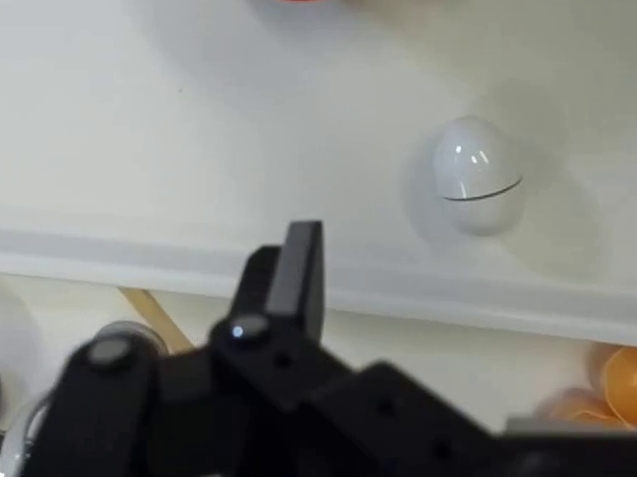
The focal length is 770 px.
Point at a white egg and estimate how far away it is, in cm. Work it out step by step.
Pixel: (479, 179)
Opposite edges: (457, 119), (495, 233)
Size in the image = √((495 − 457)² + (233 − 119)²) = 120 px
Real size ≈ 5.4 cm
Depth = focal length × real size ÷ size in the image = 770 × 5.4 ÷ 120 = 34.6 cm
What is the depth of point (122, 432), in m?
0.09
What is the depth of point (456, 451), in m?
0.09
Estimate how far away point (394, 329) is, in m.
0.41
